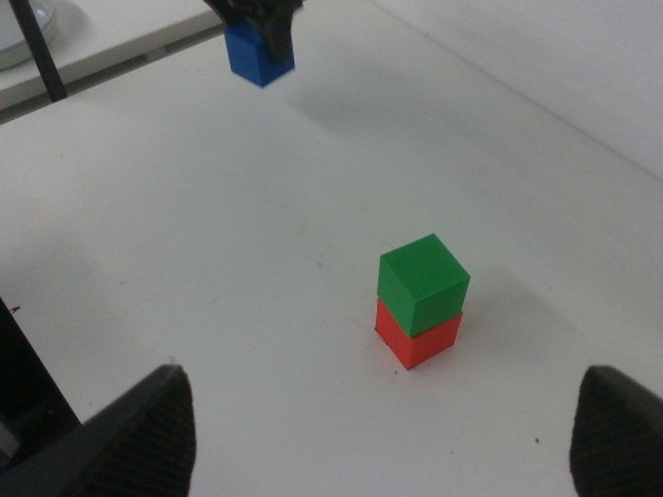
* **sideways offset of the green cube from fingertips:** 4.8 cm to the right.
